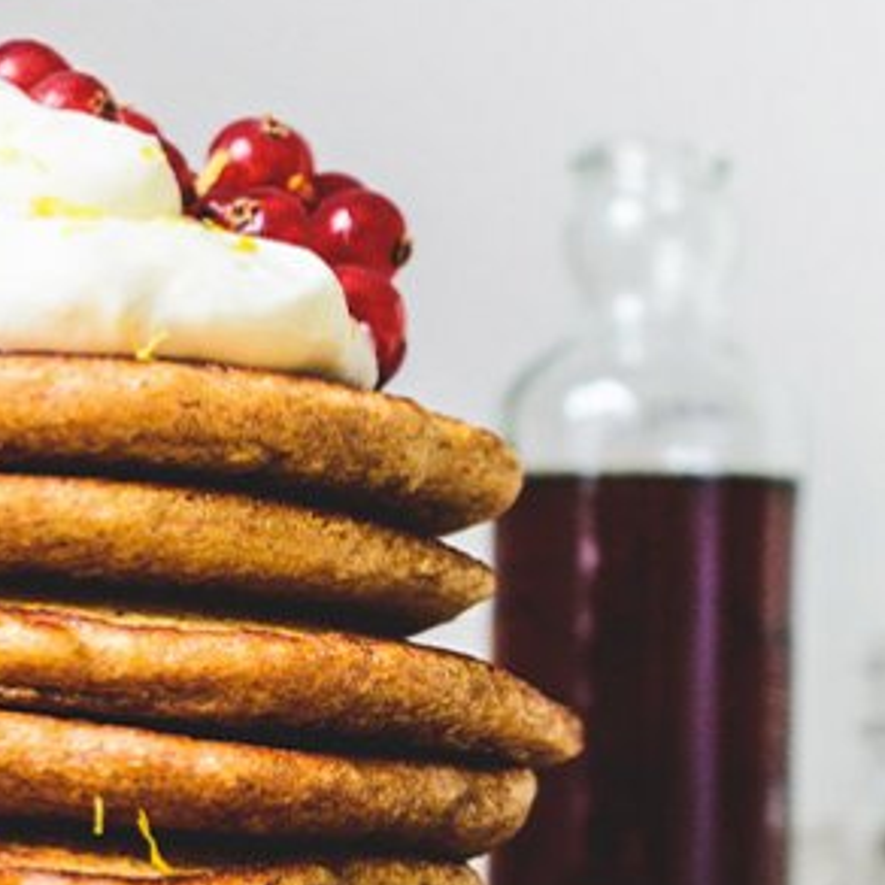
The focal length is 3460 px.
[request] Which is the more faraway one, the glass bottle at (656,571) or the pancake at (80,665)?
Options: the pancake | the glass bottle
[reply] the glass bottle
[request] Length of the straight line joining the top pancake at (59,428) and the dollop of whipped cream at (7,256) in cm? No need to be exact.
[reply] 2 centimetres
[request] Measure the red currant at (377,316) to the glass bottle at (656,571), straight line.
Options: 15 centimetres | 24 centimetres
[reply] 15 centimetres
